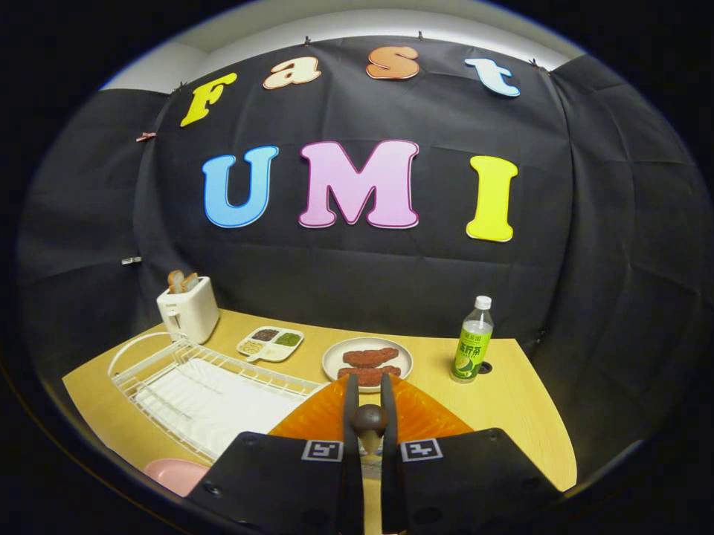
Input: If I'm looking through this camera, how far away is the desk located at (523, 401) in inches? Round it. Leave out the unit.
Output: 12
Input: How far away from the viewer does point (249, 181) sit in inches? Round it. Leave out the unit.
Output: 27
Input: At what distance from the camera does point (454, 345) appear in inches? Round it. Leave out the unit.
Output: 22
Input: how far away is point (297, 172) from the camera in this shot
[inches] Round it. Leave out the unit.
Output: 26
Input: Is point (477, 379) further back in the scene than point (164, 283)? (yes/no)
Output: no
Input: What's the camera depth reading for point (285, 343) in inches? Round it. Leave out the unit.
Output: 22
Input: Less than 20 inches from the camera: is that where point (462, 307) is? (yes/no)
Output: no
